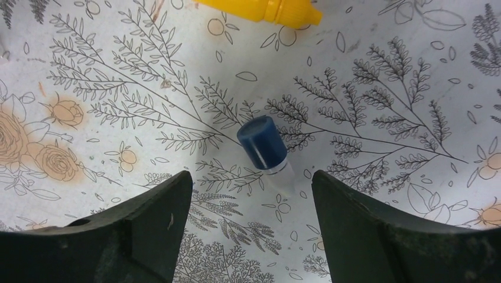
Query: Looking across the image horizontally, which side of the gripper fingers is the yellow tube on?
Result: right
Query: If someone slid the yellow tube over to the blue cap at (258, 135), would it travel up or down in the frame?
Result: down
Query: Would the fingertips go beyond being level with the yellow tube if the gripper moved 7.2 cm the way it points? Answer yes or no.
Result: yes
